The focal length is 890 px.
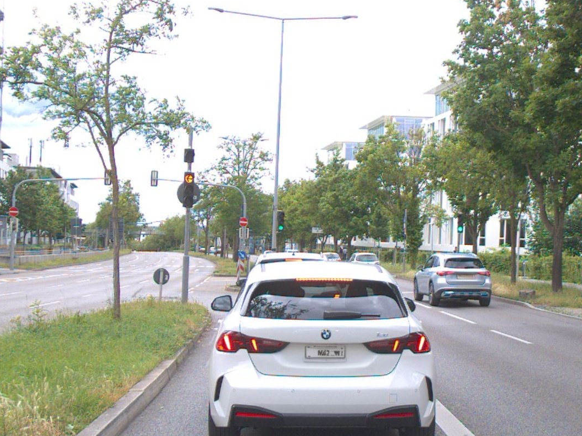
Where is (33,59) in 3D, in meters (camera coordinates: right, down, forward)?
(-4.55, -2.68, 15.95)

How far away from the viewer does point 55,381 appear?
8.99 metres

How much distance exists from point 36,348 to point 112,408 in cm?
413

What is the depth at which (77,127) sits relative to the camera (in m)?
16.7

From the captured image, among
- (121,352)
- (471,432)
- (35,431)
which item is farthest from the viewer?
(121,352)

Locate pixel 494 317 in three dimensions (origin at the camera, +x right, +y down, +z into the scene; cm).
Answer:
(535, 248, 2307)

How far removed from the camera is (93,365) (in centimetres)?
1025

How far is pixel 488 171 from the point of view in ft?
125

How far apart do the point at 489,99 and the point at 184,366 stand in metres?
24.0

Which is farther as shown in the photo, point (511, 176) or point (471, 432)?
point (511, 176)

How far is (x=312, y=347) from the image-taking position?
6.52m

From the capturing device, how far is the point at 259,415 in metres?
6.41

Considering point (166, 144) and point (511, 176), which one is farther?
point (511, 176)

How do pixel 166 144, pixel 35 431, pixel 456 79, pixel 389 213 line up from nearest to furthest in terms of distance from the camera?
1. pixel 35 431
2. pixel 166 144
3. pixel 456 79
4. pixel 389 213

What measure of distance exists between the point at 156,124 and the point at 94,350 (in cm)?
507

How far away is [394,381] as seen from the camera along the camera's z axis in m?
6.44

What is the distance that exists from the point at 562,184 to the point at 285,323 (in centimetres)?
2788

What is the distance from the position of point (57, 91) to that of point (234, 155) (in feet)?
215

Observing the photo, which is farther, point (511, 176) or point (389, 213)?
point (389, 213)

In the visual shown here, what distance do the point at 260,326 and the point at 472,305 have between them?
864 inches

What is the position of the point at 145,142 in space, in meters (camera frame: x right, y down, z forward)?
(-2.47, -1.22, 15.26)

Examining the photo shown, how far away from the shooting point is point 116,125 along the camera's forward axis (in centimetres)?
1403

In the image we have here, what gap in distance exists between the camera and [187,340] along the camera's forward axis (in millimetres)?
14421
